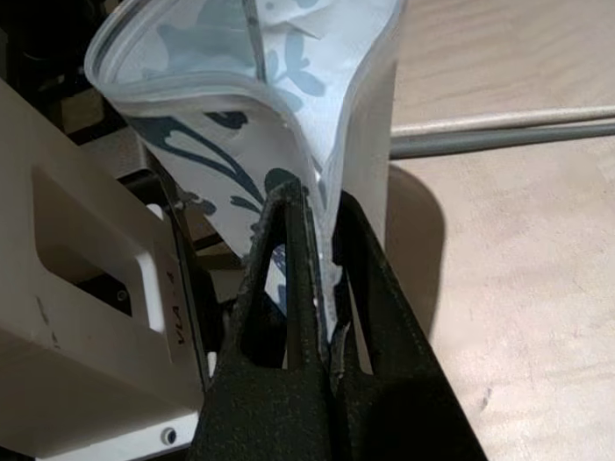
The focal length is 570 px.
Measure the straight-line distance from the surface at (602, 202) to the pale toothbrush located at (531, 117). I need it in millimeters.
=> About 56 millimeters.
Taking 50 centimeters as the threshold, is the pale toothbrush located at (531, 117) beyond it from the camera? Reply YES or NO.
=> NO.
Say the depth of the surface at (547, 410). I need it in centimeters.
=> About 25.6 centimeters.
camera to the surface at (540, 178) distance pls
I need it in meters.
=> About 0.294 meters.
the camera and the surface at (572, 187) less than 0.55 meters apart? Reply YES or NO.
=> YES.
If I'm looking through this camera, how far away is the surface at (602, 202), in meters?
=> About 0.282 meters.
